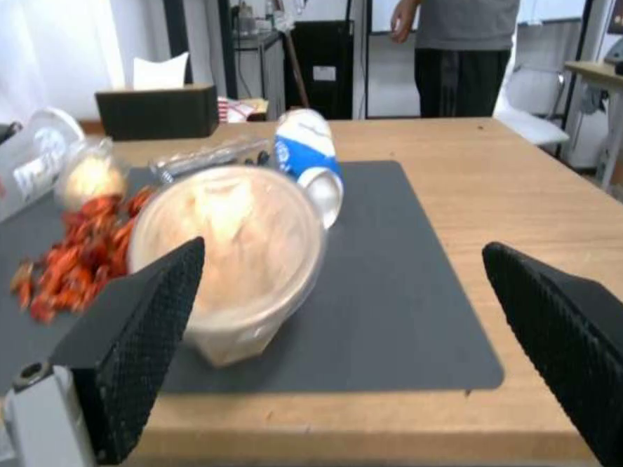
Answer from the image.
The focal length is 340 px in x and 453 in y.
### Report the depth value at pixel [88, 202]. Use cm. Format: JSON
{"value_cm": 41.6}

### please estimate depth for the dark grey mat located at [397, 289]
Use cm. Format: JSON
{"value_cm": 30.5}

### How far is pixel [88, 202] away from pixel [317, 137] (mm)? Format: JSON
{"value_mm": 290}

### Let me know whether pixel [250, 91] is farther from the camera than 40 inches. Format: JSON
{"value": true}

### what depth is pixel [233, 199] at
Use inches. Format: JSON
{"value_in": 13.4}

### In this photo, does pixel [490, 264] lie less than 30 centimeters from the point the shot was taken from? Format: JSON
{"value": true}

